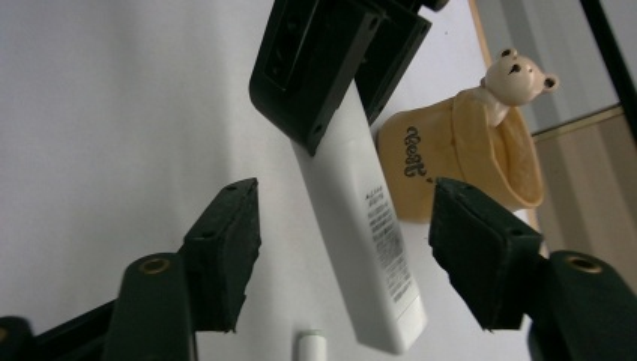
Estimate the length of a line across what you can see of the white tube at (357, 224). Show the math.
Actual size ≈ 2.3 cm
Edges: (323, 235), (393, 213)
Size in the image = √((393 − 323)² + (235 − 213)²) = 73 px
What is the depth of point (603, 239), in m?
1.125
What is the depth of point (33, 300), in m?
0.101
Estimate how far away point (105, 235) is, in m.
0.118
